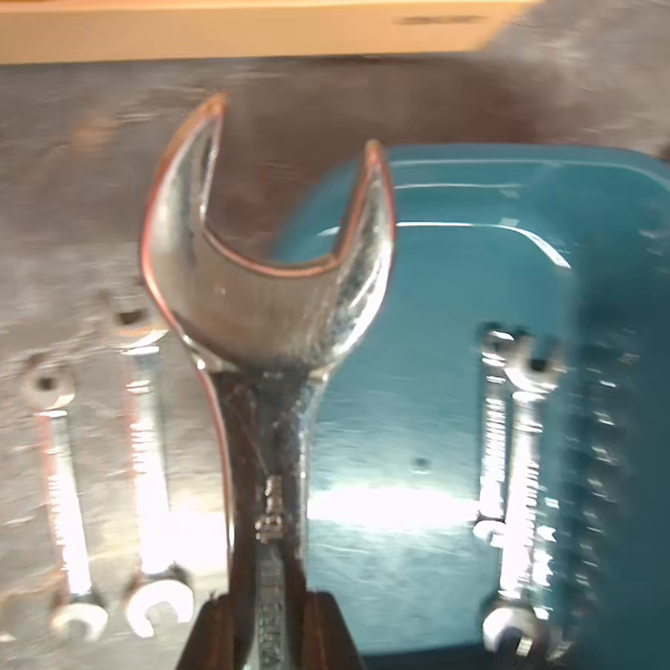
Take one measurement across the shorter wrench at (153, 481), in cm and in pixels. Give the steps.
True size ≈ 12.7 cm
Edges: (144, 308), (160, 604)
Apparent size = √((160 − 144)² + (604 − 308)²) = 296 px
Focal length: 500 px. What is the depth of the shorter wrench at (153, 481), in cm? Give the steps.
Distance = focal length × true size ÷ apparent size = 500 × 12.7 ÷ 296 = 21.5 cm
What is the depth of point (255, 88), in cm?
21.0
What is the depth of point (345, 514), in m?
0.233
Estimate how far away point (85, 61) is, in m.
0.203
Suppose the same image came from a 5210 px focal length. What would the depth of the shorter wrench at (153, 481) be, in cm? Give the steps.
Distance = focal length × true size ÷ apparent size = 5210 × 12.7 ÷ 296 = 223.5 cm
